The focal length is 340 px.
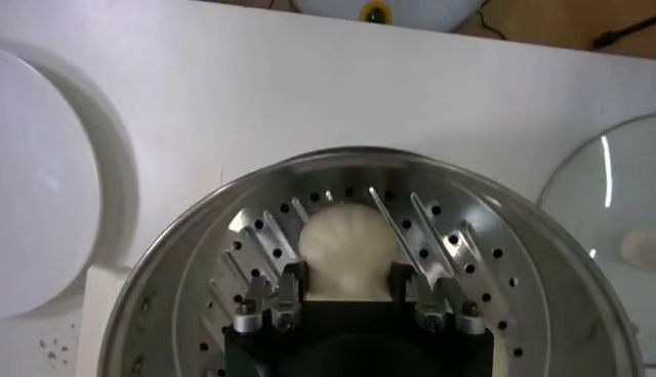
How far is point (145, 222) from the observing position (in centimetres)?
40.0

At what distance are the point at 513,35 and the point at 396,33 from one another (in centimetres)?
85.9

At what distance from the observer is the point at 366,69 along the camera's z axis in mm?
369

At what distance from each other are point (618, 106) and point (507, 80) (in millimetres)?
124

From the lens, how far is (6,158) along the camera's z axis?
0.393 meters

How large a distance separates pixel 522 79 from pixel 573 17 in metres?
0.910

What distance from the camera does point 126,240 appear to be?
40.4 cm

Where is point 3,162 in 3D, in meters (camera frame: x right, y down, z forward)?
(-0.388, -0.033, 0.394)

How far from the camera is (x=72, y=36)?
375 millimetres

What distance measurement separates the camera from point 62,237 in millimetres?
396

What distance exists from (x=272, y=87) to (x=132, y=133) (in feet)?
0.564

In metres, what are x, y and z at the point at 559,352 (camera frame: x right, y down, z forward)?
(0.153, 0.110, 0.224)

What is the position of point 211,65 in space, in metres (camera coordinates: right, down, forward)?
(-0.135, -0.140, 0.374)

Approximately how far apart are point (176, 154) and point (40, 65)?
184 millimetres

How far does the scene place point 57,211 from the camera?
0.396 meters

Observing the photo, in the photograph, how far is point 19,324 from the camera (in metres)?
0.425

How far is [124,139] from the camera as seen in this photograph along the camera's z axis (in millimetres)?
388

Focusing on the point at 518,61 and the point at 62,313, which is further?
the point at 62,313

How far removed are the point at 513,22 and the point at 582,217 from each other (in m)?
0.871
